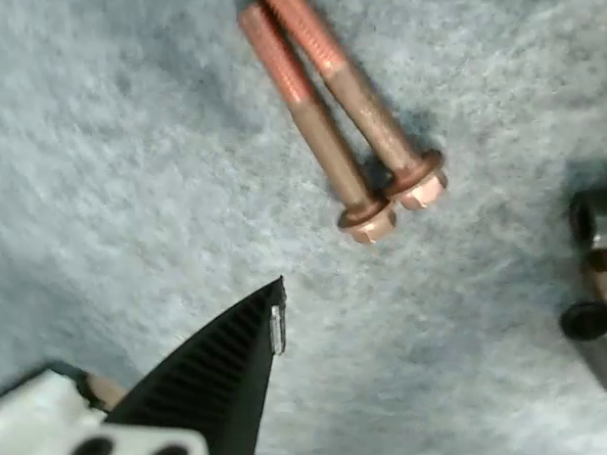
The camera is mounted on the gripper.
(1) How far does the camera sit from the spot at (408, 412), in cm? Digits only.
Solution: 20.5
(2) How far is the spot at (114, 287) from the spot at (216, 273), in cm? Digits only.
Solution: 4.5
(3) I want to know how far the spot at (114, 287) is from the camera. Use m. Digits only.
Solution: 0.192
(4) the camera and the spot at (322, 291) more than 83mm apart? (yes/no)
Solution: Yes
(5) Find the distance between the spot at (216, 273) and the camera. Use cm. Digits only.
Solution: 18.1
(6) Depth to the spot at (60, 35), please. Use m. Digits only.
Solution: 0.144
